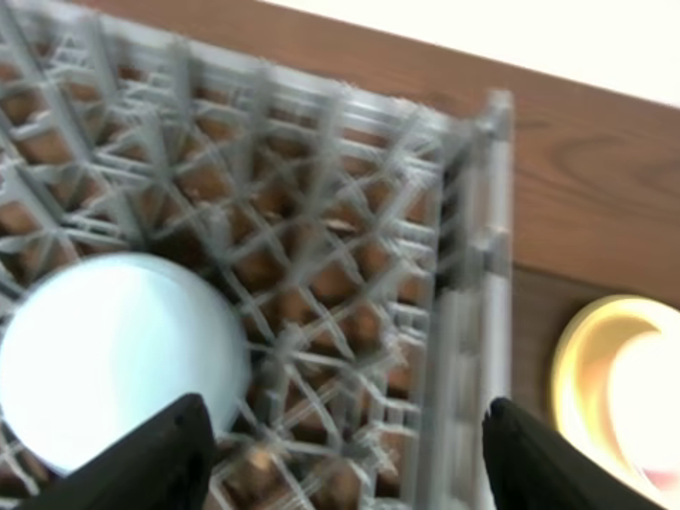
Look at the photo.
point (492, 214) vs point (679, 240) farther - point (679, 240)
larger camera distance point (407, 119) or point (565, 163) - point (565, 163)
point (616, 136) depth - 474 millimetres
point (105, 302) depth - 215 millimetres
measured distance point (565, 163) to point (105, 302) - 416 millimetres
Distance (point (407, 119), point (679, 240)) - 302 millimetres
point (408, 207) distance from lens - 365 millimetres
